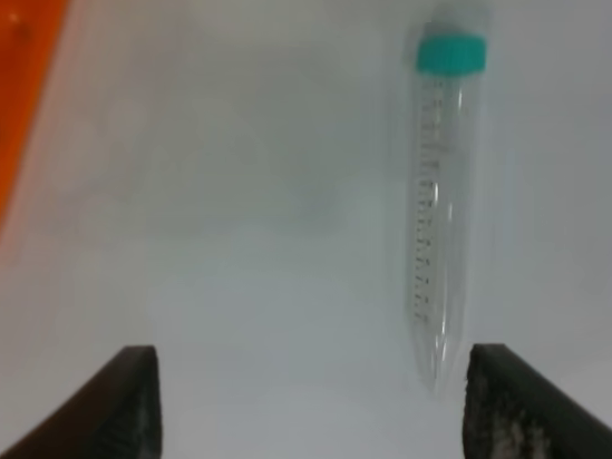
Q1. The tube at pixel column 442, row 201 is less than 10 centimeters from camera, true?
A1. no

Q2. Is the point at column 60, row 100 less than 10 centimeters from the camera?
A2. no

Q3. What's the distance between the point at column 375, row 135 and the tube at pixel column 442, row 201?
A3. 3.2 centimeters

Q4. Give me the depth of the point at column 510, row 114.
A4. 23.0 centimeters

